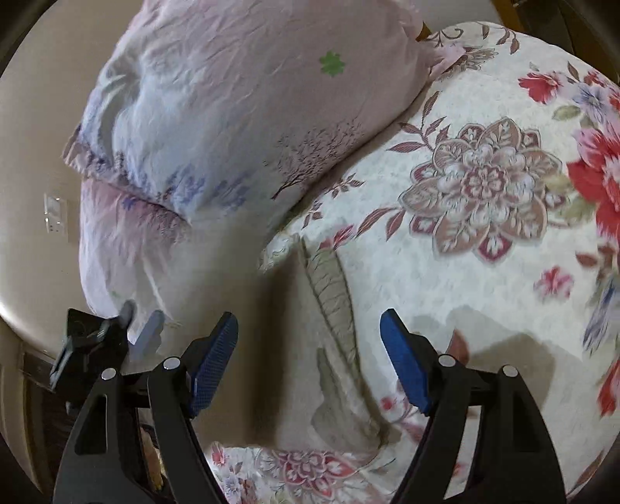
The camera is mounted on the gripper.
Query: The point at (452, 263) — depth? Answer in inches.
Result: ~6.7 inches.
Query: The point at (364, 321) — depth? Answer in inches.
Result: ~8.6 inches.
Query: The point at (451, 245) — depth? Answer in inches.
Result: ~6.9 inches.
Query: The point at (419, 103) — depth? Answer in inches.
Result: ~9.5 inches.
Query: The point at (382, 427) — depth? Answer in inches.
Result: ~6.4 inches.
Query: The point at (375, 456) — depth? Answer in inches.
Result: ~6.0 inches.
